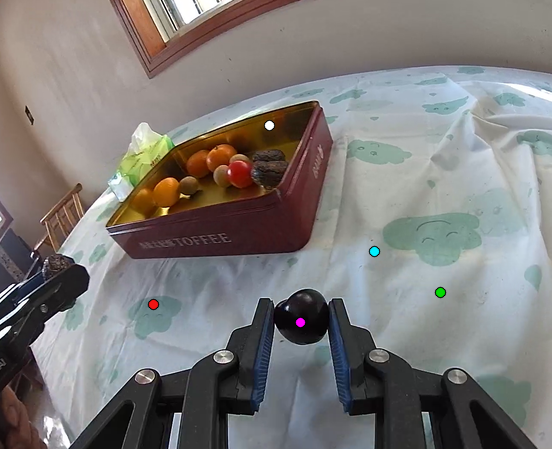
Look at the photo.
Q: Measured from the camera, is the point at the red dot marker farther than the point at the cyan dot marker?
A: yes
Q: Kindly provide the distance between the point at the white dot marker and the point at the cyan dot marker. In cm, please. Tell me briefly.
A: Roughly 21.9 cm in a straight line.
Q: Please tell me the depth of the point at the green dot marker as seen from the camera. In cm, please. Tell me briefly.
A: Close to 11.9 cm.
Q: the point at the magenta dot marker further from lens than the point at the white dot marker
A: no
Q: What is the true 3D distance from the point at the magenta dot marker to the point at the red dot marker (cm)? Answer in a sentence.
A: It's about 16.2 cm.
